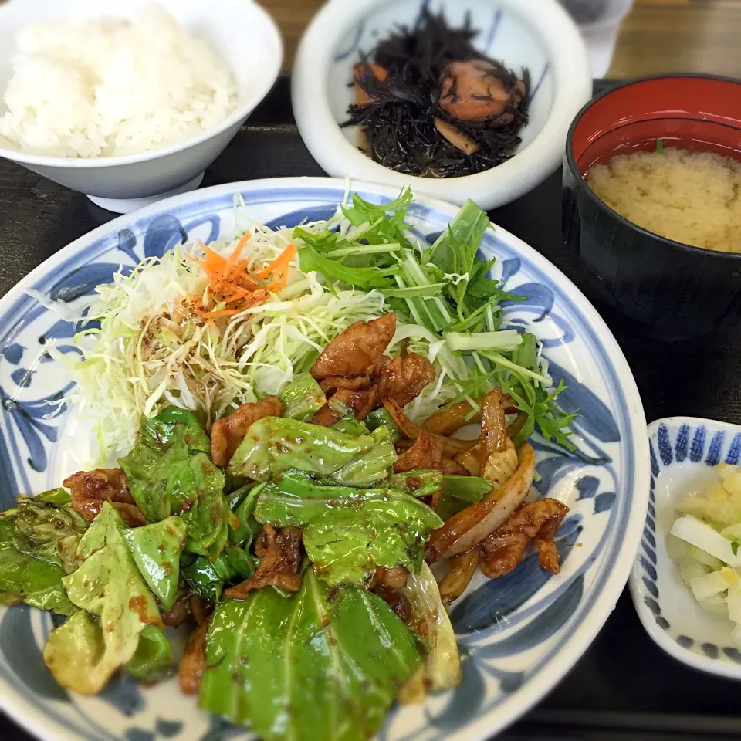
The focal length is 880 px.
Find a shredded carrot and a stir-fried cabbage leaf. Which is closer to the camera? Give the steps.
Shredded carrot: at (240, 279), depth ~ 34.9 cm
Stir-fried cabbage leaf: at (306, 663), depth ~ 27.0 cm
Compare the depths: 27.0 < 34.9
Answer: stir-fried cabbage leaf
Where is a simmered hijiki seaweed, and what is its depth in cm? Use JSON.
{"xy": [437, 101], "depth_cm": 44.0}
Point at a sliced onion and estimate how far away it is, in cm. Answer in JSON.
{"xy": [483, 512], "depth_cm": 29.5}
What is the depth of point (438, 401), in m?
0.341
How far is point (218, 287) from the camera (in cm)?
34.6
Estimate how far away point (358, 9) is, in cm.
44.5
